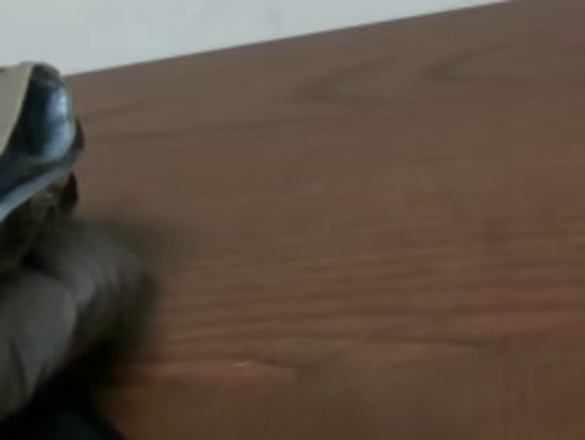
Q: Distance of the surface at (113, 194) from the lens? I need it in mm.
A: approximately 468 millimeters
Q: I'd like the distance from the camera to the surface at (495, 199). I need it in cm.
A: approximately 39.3 centimeters
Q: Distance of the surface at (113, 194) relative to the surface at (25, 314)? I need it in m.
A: approximately 0.217 meters
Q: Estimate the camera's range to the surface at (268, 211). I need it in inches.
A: approximately 16.6 inches
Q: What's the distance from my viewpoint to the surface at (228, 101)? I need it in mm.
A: approximately 537 millimeters
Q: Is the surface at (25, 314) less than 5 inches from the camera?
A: nope
